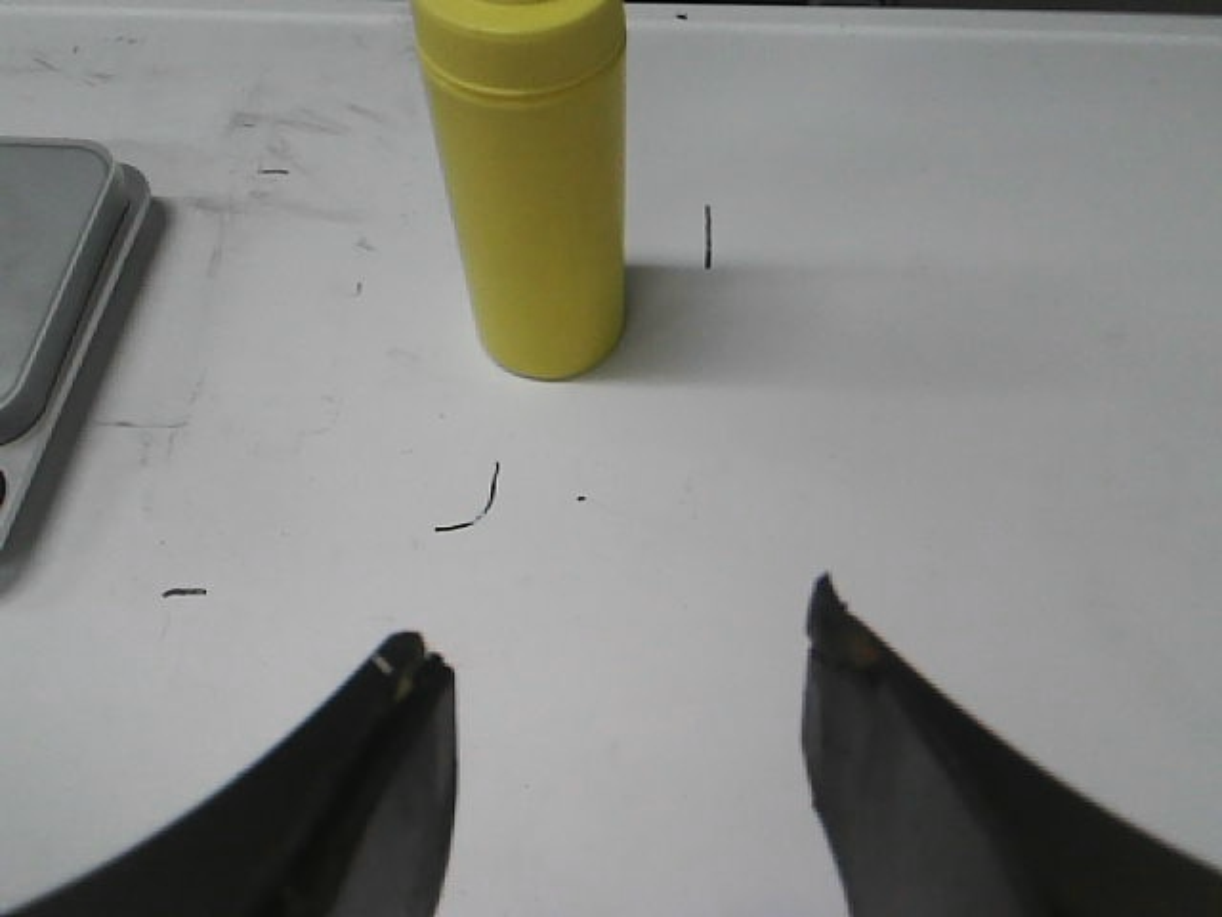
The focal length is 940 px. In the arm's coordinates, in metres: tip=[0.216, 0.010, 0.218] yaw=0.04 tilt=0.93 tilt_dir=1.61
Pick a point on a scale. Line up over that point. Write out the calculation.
Scale: at (73, 205)
Where the gripper would land: (640, 901)
Gap right in the image ~ -0.222 m
Gap up in the image ~ 0.256 m
Image right, in the arm's axes = (cos(yaw), sin(yaw)) = (cos(0.04), sin(0.04)) = (0.999, 0.040)
Image up, in the arm's axes = (-sin(yaw), cos(yaw)) = (-0.040, 0.999)
Move = gap right * image right + gap up * image up = -0.222 * (0.999, 0.040) + 0.256 * (-0.040, 0.999) = (-0.232, 0.247) m
Target = tip + move = (0.216, 0.010) + (-0.232, 0.247) = (-0.016, 0.257) m
Distance to move = sqrt((-0.232)**2 + 0.247**2) = 0.339 m
Already lined up (within 0.02 m)? 0.339 >= 0.02, so no
